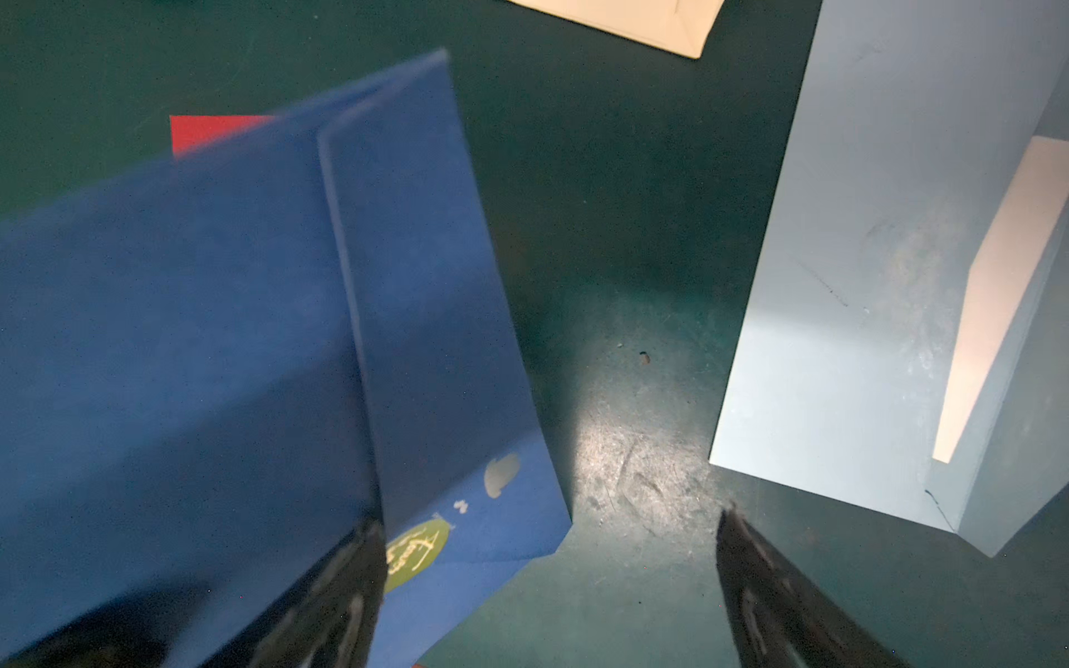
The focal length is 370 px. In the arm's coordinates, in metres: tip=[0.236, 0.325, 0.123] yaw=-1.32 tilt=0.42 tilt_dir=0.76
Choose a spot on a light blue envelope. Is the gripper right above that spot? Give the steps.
Light blue envelope: pixel (838, 319)
Spot straight below the gripper: (587, 408)
Gap right in the image ≈ 0.113 m
Gap up in the image ≈ 0.047 m
Image right, in the arm's axes = (cos(yaw), sin(yaw)) = (cos(-1.32), sin(-1.32)) = (0.248, -0.969)
Image up, in the arm's axes = (-sin(yaw), cos(yaw)) = (0.969, 0.248)
Move = gap right × image right + gap up × image up = 0.113 × (0.248, -0.969) + 0.047 × (0.969, 0.248) = (0.074, -0.098) m
New position = tip + move = (0.236, 0.325) + (0.074, -0.098) = (0.310, 0.227) m
Length of the move = √(0.074² + (-0.098)²) = 0.123 m
Lined up (within 0.02 m)? 0.123 ≥ 0.02, so no
